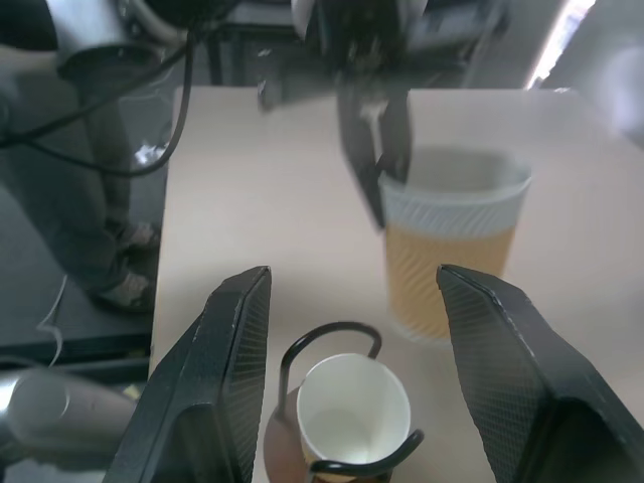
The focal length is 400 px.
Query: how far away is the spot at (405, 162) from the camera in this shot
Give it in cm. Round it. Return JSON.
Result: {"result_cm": 20}
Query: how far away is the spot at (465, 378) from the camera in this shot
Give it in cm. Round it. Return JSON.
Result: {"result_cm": 9}
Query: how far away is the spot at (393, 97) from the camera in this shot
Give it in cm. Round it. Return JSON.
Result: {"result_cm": 17}
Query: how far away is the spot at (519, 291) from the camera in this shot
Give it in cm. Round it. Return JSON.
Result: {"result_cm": 8}
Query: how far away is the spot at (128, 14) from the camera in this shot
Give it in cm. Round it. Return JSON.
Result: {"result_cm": 24}
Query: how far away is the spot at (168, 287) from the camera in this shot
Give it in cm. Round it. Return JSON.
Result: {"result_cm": 40}
